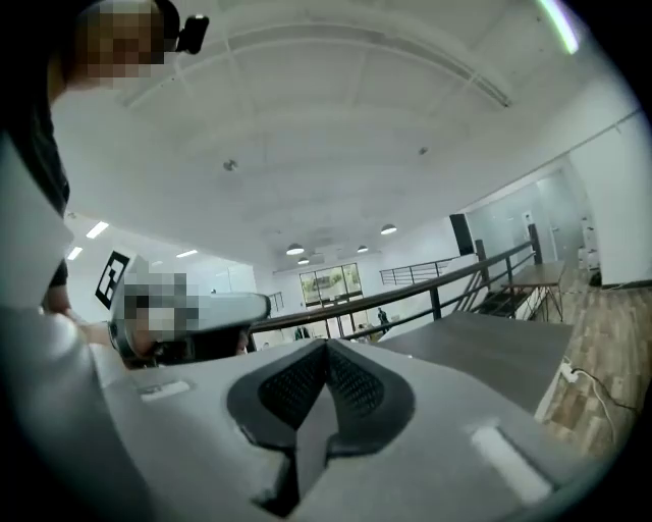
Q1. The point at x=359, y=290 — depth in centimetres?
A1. Looks like 708 cm.

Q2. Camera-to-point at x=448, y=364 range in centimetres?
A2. Roughly 46 cm from the viewpoint.

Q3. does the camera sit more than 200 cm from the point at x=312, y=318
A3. No.

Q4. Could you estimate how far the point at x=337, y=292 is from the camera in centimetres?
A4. 699 cm.

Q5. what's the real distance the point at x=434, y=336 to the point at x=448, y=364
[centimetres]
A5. roughly 28 cm

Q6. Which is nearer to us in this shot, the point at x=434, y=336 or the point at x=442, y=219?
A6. Looks like the point at x=434, y=336.

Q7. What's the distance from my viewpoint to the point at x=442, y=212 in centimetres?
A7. Depth: 370 cm.

